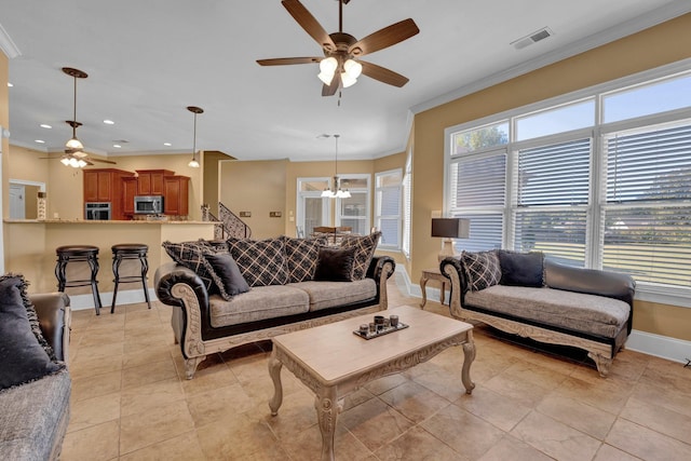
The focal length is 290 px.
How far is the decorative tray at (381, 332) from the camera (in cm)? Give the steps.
Endpoints: (354, 334), (409, 325)
Physical size ~ 36.1 cm
Size in the image = sqrt((409 - 354)**2 + (334 - 325)**2) = 56 px
Distance from the camera = focal length * physical size / size in the image = 290 * 36.1 / 56 = 186.9 cm
